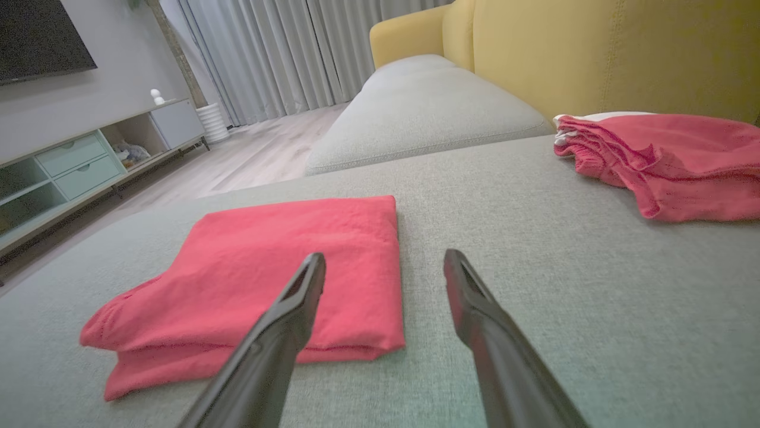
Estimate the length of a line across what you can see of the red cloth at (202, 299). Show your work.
Real span ≈ 21.8 cm
Edges: (91, 317), (399, 269)
Apparent span = √((399 − 91)² + (317 − 269)²) = 312 px
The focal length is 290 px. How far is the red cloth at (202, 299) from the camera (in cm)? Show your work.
Distance = focal length × real span ÷ apparent span = 290 × 21.8 ÷ 312 = 20.3 cm
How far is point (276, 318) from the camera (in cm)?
7.9
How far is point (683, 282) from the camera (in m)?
0.168
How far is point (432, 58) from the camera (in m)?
2.015
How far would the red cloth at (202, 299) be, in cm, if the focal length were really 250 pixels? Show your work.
Distance = focal length × real span ÷ apparent span = 250 × 21.8 ÷ 312 = 17.5 cm
